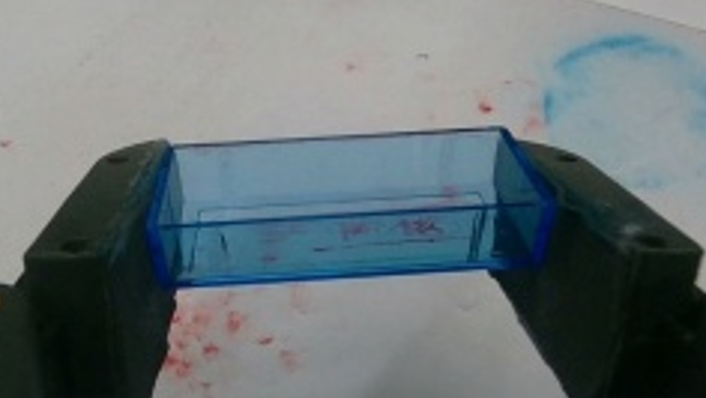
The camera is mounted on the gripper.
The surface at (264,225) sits 8.4 cm from the camera.
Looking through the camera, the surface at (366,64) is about 19.0 cm away.
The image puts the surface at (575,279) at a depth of 8.5 cm.
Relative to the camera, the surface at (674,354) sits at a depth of 8.1 cm.
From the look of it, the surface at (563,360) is 8.9 cm from the camera.
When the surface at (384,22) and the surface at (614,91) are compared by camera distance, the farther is the surface at (384,22).
